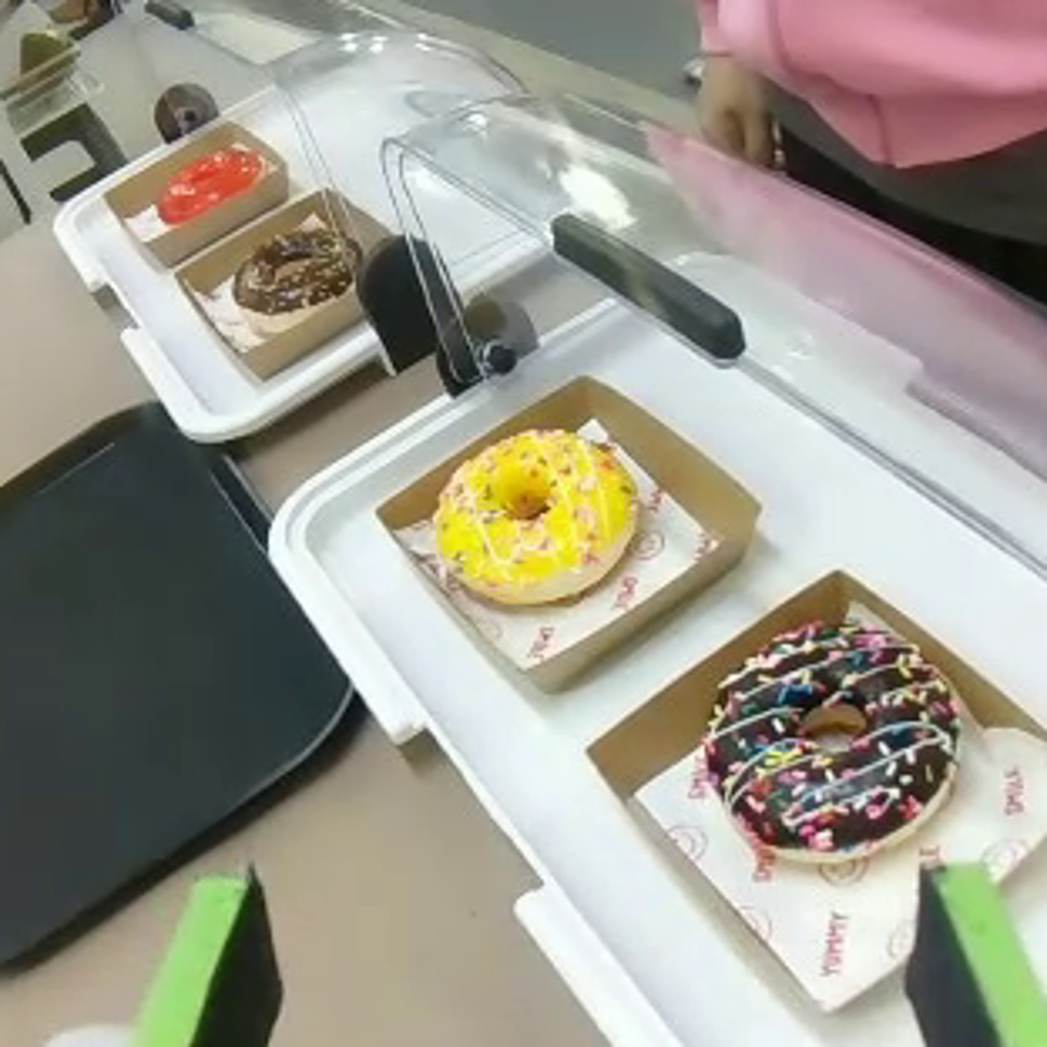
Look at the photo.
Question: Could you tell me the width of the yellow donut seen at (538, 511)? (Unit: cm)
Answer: 9.0 centimeters.

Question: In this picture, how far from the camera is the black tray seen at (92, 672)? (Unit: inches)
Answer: 24.0 inches.

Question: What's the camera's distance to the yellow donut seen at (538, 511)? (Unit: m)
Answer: 0.568 meters.

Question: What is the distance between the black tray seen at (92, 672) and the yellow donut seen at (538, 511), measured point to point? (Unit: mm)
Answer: 255 millimeters.

